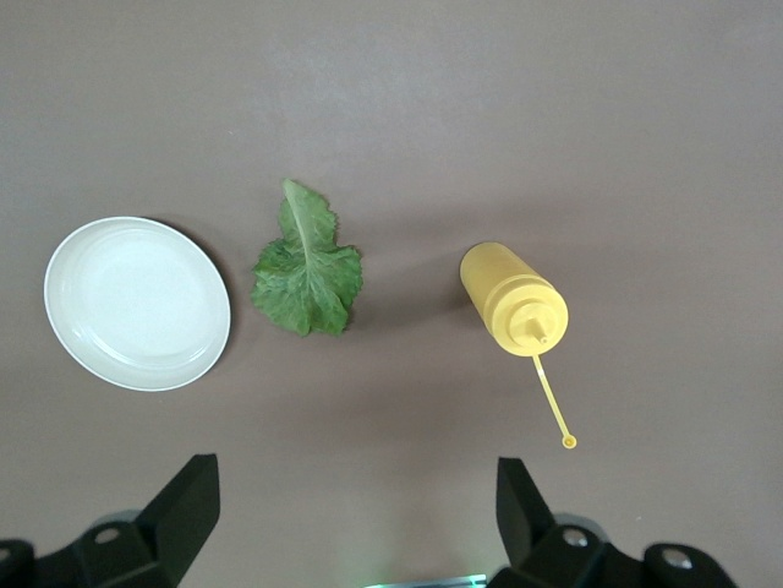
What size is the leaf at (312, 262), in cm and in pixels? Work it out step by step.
Actual size ≈ 14.3 cm
Edge pixels: (290, 330), (330, 210)
Apparent size = sqrt((330 - 290)^2 + (330 - 210)^2) = 126 px
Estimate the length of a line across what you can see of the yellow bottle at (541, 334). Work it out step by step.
Actual size ≈ 4.9 cm
Edge pixels: (514, 353), (567, 318)
Apparent size = sqrt((567 - 514)^2 + (353 - 318)^2) = 64 px
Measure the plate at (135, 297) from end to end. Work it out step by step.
Actual size ≈ 19.9 cm
Edge pixels: (69, 235), (204, 371)
Apparent size = sqrt((204 - 69)^2 + (371 - 235)^2) = 192 px
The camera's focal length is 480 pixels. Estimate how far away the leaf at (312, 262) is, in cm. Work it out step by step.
Depth = focal length * actual size / apparent size = 480 * 14.3 / 126 = 54.5 cm
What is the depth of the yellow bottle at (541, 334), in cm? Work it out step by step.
Depth = focal length * actual size / apparent size = 480 * 4.9 / 64 = 36.8 cm
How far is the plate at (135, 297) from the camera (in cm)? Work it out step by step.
Depth = focal length * actual size / apparent size = 480 * 19.9 / 192 = 49.8 cm
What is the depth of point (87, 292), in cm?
52.0
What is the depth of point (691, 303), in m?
0.540
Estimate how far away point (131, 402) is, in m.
0.569
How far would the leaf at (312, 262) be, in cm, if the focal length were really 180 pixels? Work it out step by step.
Depth = focal length * actual size / apparent size = 180 * 14.3 / 126 = 20.4 cm
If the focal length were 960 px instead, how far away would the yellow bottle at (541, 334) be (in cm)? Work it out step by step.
Depth = focal length * actual size / apparent size = 960 * 4.9 / 64 = 73.5 cm
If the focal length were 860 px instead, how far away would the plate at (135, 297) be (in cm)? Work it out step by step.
Depth = focal length * actual size / apparent size = 860 * 19.9 / 192 = 89.1 cm
